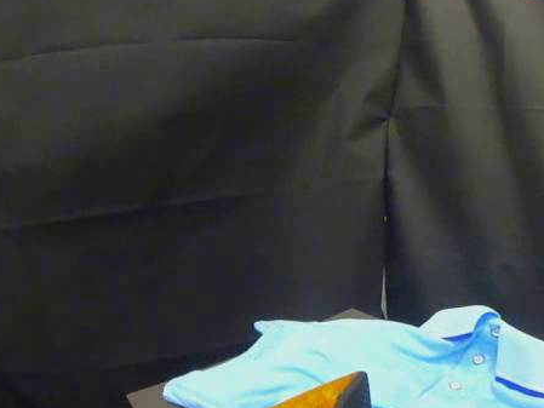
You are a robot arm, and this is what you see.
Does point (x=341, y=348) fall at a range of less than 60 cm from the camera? yes
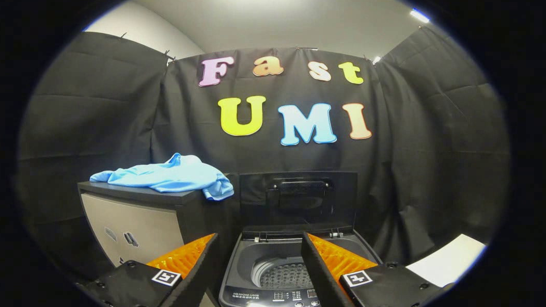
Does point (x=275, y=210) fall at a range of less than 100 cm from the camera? yes
